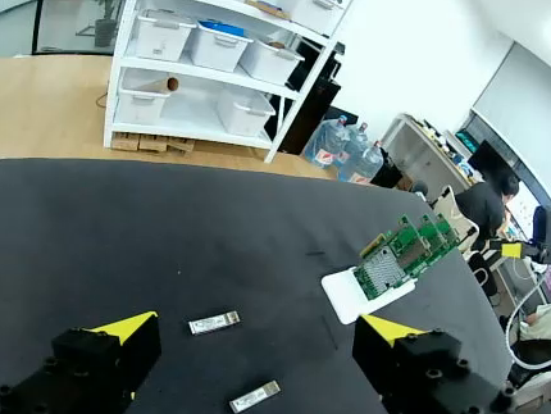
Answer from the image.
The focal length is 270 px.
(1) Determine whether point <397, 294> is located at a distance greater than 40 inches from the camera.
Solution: no
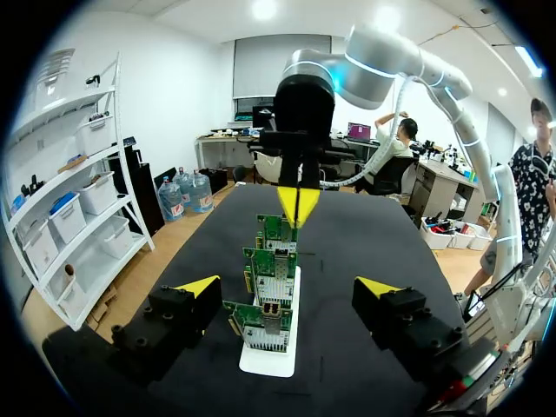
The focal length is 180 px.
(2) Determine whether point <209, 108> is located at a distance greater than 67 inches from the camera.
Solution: yes
